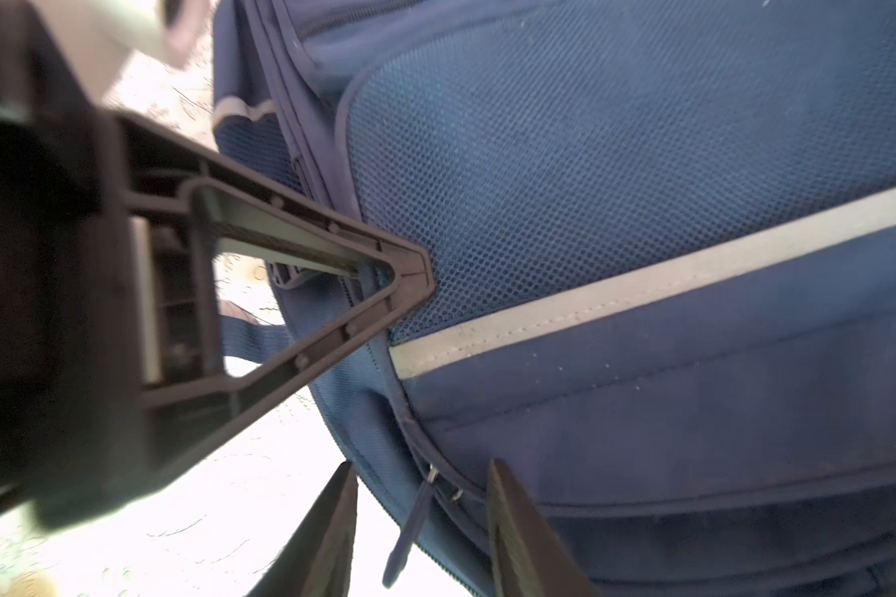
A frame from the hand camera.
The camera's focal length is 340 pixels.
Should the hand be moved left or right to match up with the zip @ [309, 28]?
Aligning the TCP with the zip @ [309, 28] requires a shift to the left.
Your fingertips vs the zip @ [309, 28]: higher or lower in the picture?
In the picture, the fingertips appear lower than the zip @ [309, 28].
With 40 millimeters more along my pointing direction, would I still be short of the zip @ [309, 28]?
Yes.
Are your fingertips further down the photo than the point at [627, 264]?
Yes.
